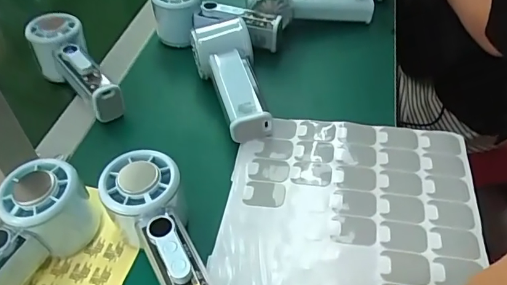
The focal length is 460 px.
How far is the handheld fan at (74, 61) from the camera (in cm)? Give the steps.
Edges: (42, 15), (106, 123)
Actual size: about 13.5 cm
Size in the image = sqrt((106 - 42)^2 + (123 - 15)^2) = 126 px
Depth = focal length * actual size / size in the image = 460 * 13.5 / 126 = 49.3 cm
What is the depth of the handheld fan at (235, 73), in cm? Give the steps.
Edges: (215, 23), (248, 141)
Actual size: about 12.4 cm
Size in the image = sqrt((248 - 215)^2 + (141 - 23)^2) = 123 px
Depth = focal length * actual size / size in the image = 460 * 12.4 / 123 = 46.4 cm
